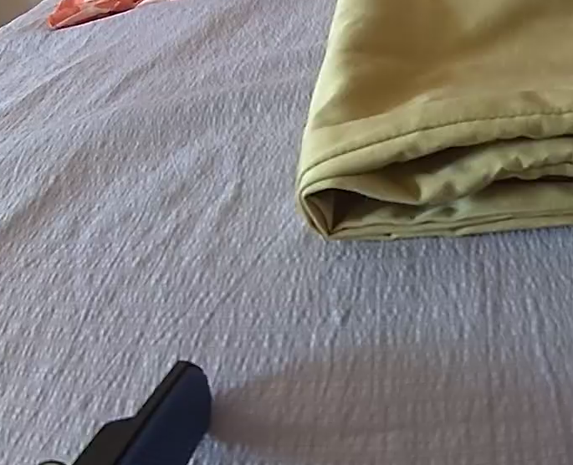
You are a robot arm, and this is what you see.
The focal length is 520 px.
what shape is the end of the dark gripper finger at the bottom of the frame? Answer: blunt with rounded corners
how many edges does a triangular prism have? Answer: A triangular prism has nine edges.
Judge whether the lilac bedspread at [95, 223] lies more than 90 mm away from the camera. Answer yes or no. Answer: Yes
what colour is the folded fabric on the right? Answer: yellowish olive green
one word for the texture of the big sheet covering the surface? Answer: Crinkled
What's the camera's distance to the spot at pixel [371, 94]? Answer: About 160 mm
